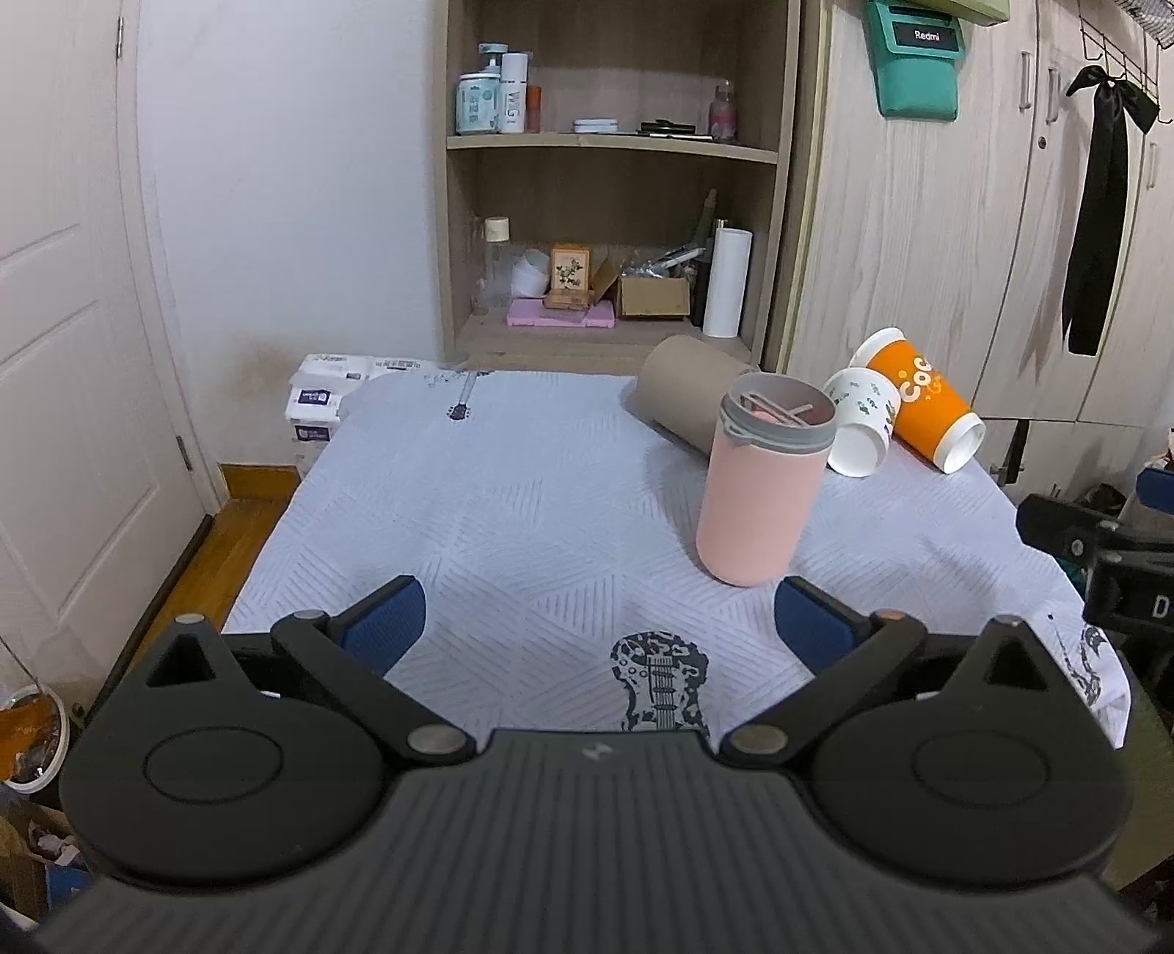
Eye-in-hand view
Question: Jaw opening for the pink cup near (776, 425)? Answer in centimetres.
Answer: 6.0 cm

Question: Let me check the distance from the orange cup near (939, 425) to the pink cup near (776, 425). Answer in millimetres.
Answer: 271 mm

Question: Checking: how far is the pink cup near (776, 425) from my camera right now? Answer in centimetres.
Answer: 24.8 cm

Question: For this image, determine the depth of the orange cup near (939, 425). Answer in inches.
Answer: 16.2 in

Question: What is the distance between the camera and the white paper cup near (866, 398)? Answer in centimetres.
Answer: 40.8 cm

